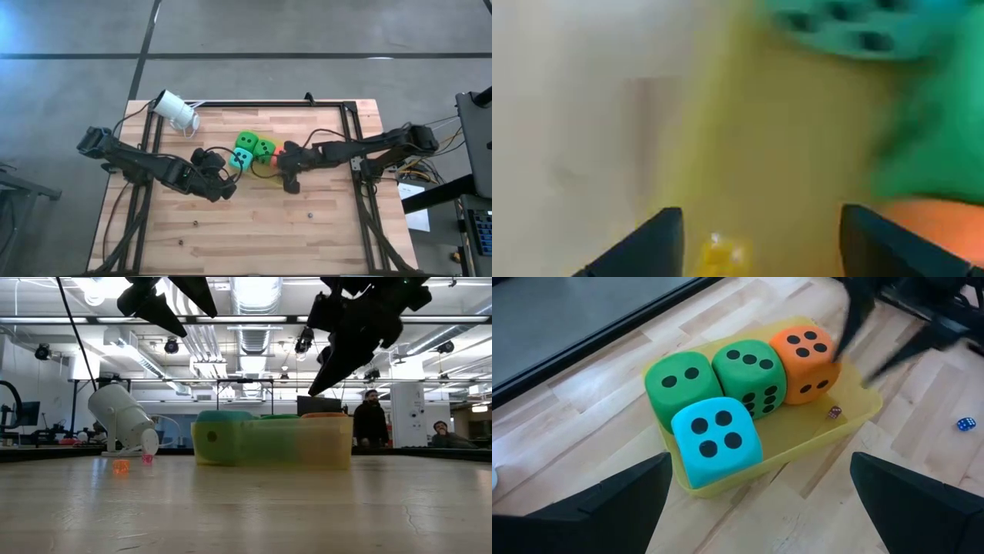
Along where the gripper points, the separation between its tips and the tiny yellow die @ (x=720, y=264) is 8.4 cm.
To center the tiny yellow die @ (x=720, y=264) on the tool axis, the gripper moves 1.3 cm to the left and 6.2 cm down.
